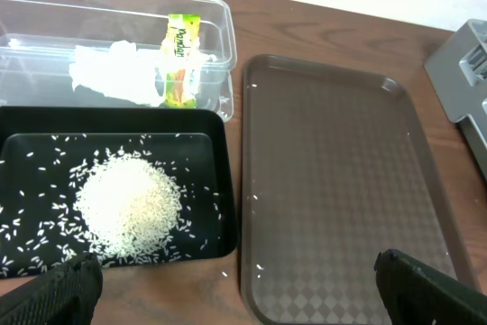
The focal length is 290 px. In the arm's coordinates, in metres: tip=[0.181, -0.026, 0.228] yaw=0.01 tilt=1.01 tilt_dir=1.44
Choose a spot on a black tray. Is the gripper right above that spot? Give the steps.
Black tray: pixel (14, 130)
Spot straight below the gripper: (185, 313)
Gap right in the picture ~ -0.222 m
Gap up in the picture ~ 0.190 m
Picture right, in the arm's axes = (cos(yaw), sin(yaw)) = (cos(0.01), sin(0.01)) = (1.000, 0.010)
Picture up, in the arm's axes = (-sin(yaw), cos(yaw)) = (-0.010, 1.000)
Move = gap right * picture right + gap up * picture up = -0.222 * (1.000, 0.010) + 0.190 * (-0.010, 1.000) = (-0.224, 0.188) m
Goal = tip + move = (0.181, -0.026) + (-0.224, 0.188) = (-0.043, 0.162) m
Distance to move = sqrt((-0.224)**2 + 0.188**2) = 0.292 m
Lined up (within 0.02 m)? 0.292 >= 0.02, so no
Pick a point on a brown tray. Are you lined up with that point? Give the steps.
Brown tray: pixel (345, 199)
Spot straight below the gripper: (185, 313)
Gap right in the picture ~ 0.203 m
Gap up in the picture ~ 0.142 m
Picture right, in the arm's axes = (cos(yaw), sin(yaw)) = (cos(0.01), sin(0.01)) = (1.000, 0.010)
Picture up, in the arm's axes = (-sin(yaw), cos(yaw)) = (-0.010, 1.000)
Move = gap right * picture right + gap up * picture up = 0.203 * (1.000, 0.010) + 0.142 * (-0.010, 1.000) = (0.202, 0.144) m
Goal = tip + move = (0.181, -0.026) + (0.202, 0.144) = (0.383, 0.118) m
Distance to move = sqrt(0.202**2 + 0.144**2) = 0.248 m
Lined up (within 0.02 m)? 0.248 >= 0.02, so no
